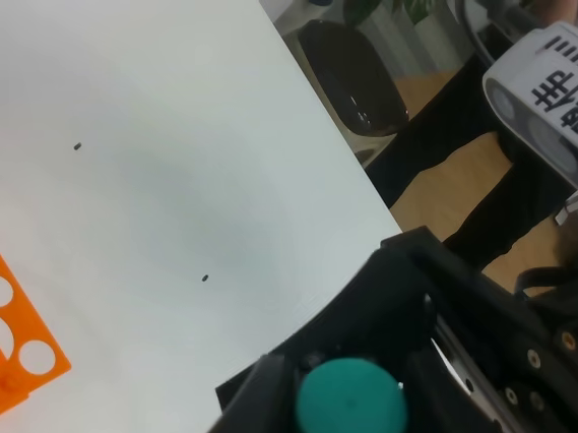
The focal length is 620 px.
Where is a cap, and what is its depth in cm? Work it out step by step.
Pixel: (351, 417)
Edge pixels: (296, 422), (406, 422)
Size in pixels = 406 - 296 = 110 px
Actual size: about 1.8 cm
Depth = focal length * actual size / size in pixels = 620 * 1.8 / 110 = 10.1 cm
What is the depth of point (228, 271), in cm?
43.8
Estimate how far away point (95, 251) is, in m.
0.37
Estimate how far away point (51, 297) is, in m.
0.34
